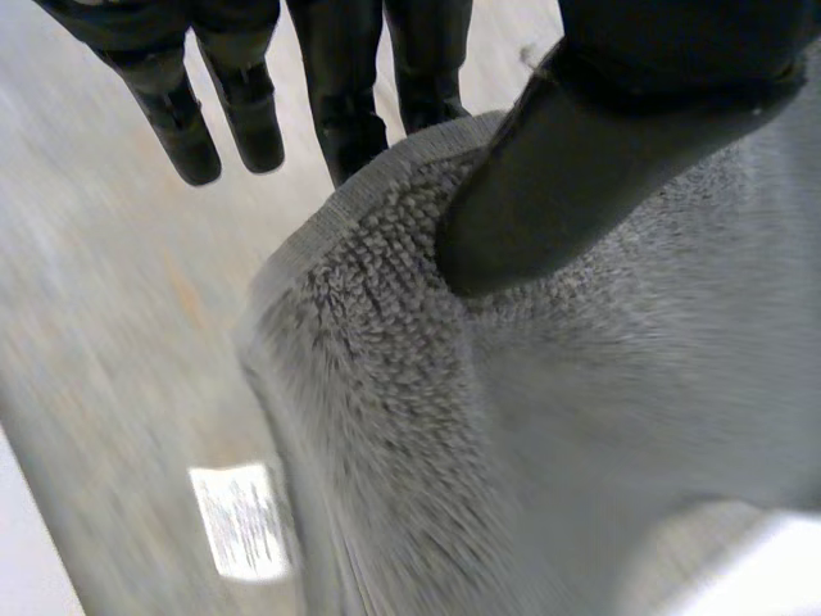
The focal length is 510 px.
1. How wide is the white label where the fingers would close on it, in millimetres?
78
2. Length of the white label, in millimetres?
122
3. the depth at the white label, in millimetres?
531
